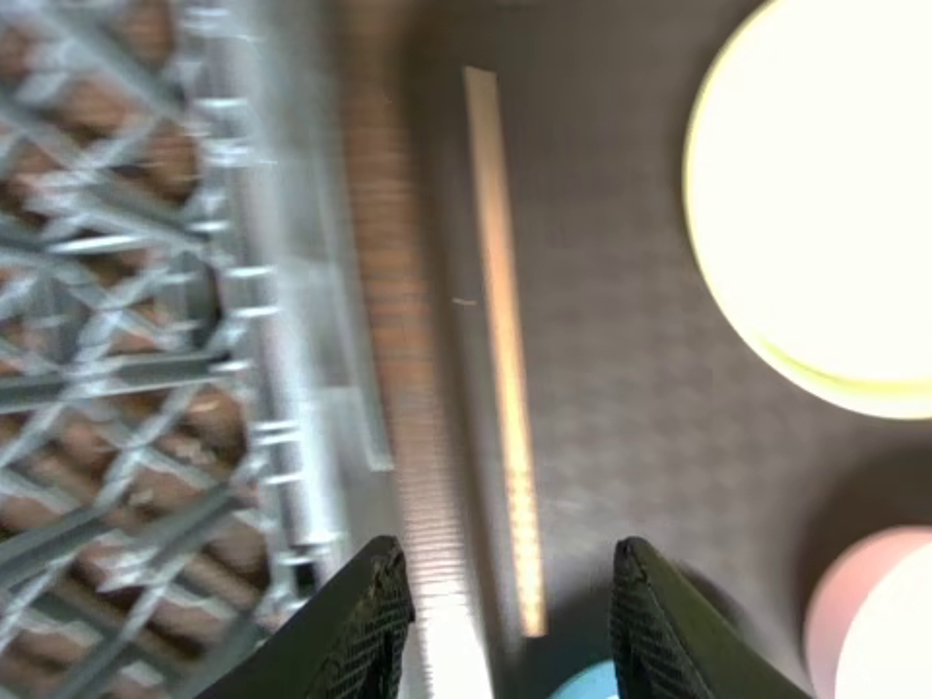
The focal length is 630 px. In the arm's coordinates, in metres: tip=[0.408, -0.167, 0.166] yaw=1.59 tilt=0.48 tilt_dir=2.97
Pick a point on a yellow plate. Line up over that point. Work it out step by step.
Yellow plate: pixel (898, 166)
Spot straight below the gripper: (458, 434)
Offset right in the image ~ 0.192 m
Offset up in the image ~ 0.119 m
Image right, in the arm's axes = (cos(yaw), sin(yaw)) = (cos(1.59), sin(1.59)) = (-0.019, 1.000)
Image up, in the arm's axes = (-sin(yaw), cos(yaw)) = (-1.000, -0.019)
Move = offset right * image right + offset up * image up = 0.192 * (-0.019, 1.000) + 0.119 * (-1.000, -0.019) = (-0.123, 0.190) m
Goal = tip + move = (0.408, -0.167) + (-0.123, 0.190) = (0.285, 0.023) m
Length of the move = sqrt((-0.123)**2 + 0.190**2) = 0.226 m
Already lined up (within 0.02 m)? 0.226 >= 0.02, so no
